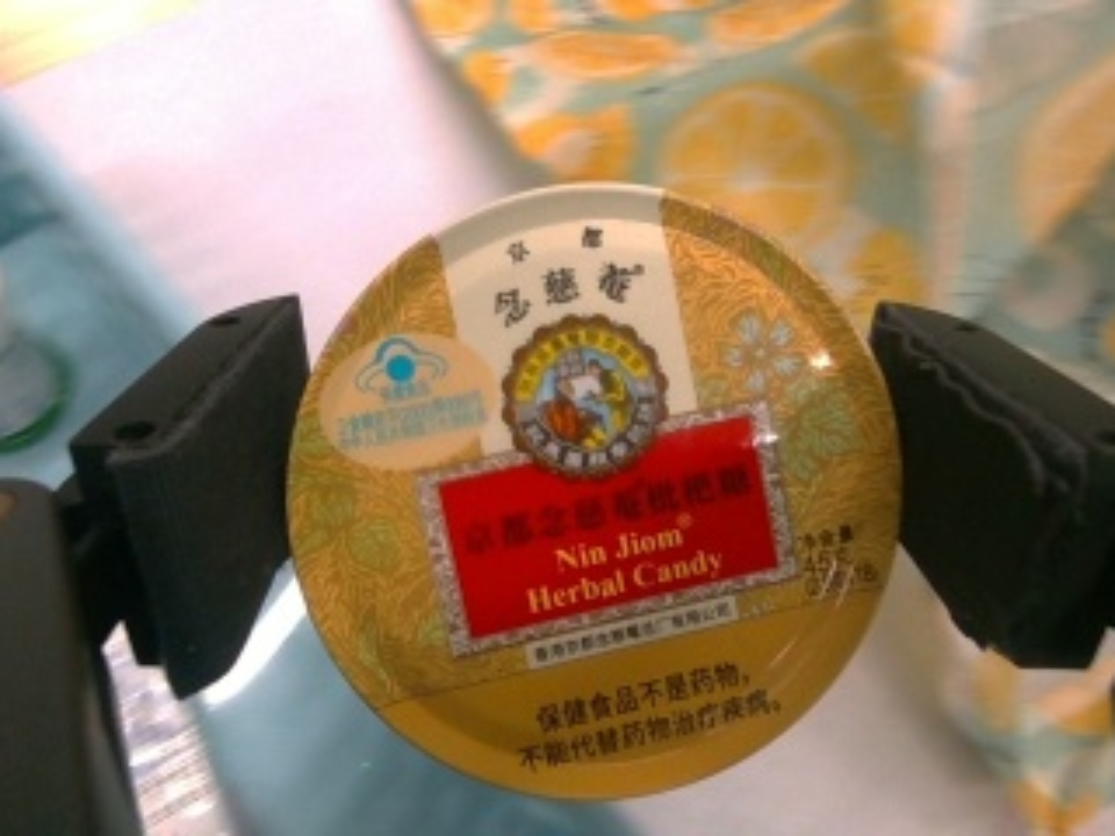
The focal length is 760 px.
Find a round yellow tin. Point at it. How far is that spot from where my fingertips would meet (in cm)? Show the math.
Where the fingertips would meet: pixel (566, 385), depth ≈ 10.8 cm
Round yellow tin: pixel (590, 468), depth ≈ 7.8 cm
Forward = object depth − fingertip depth = 7.8 − 10.8 = -3.0 cm
Right of the fingertips ≈ 0.1 cm
Down from the fingertips ≈ 1.0 cm
Straight-line distance = √(forward² + right² + down²) = √((-3.0)² + 0.1² + 1.0²) = 3.2 cm
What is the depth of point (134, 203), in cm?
25.6
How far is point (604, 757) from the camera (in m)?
0.080
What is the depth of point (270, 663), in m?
0.207
